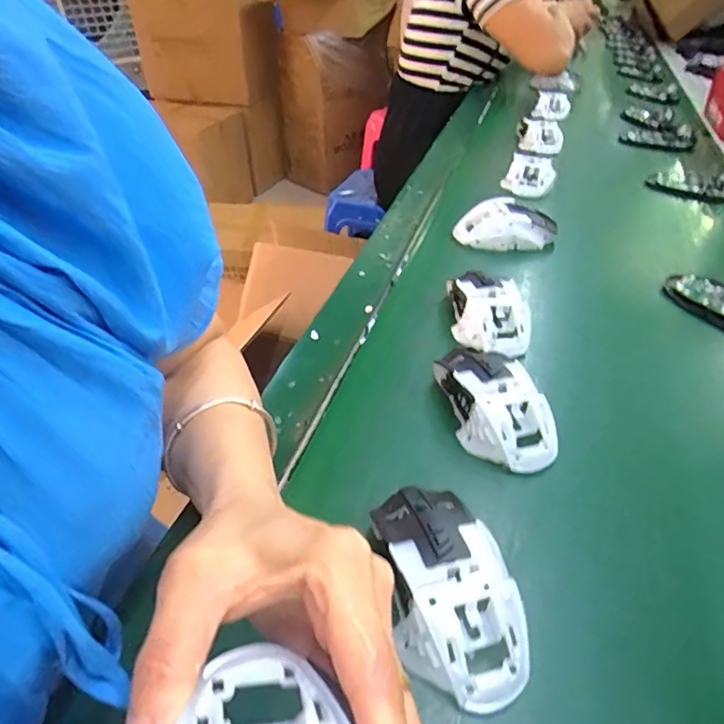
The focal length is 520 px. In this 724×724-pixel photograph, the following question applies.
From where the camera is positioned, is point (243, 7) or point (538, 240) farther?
point (243, 7)

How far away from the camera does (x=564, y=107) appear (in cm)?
88.5

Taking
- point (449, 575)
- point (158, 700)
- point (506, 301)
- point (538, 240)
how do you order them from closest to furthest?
point (158, 700), point (449, 575), point (506, 301), point (538, 240)

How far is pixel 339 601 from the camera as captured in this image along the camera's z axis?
0.548ft

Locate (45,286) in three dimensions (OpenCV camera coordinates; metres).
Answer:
(-0.118, -0.028, 0.193)

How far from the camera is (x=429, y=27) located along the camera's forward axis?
1056mm

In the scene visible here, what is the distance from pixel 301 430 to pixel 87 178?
21.9 cm

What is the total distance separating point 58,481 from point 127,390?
0.05 m

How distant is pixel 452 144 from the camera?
80.3cm

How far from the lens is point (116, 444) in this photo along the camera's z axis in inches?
8.75

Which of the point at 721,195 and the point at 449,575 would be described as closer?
the point at 449,575

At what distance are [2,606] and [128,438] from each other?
74mm

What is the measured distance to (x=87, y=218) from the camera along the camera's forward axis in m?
0.21

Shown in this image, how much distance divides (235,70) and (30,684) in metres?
2.18

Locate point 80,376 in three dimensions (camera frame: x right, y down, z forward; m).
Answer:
(-0.113, 0.006, 0.208)

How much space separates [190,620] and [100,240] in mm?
151

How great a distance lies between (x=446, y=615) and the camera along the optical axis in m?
0.25

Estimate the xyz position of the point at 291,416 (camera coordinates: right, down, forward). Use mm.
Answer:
(-51, 40, 379)

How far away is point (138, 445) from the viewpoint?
0.23 m

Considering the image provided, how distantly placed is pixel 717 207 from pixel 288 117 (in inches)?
72.95

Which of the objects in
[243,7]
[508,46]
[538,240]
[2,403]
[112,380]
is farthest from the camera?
[243,7]

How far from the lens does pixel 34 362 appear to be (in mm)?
192
